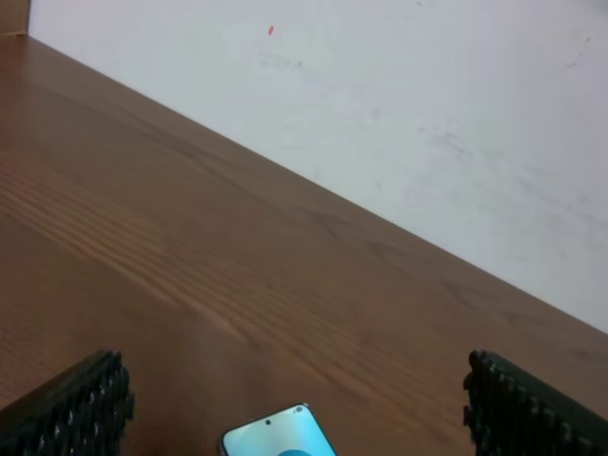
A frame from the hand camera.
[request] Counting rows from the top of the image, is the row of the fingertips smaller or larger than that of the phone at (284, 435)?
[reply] smaller
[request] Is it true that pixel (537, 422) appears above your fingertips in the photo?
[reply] no
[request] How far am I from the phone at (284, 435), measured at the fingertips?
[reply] about 7.5 inches
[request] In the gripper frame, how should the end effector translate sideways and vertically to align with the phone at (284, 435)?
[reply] 0.5 inches to the left, 6.3 inches down
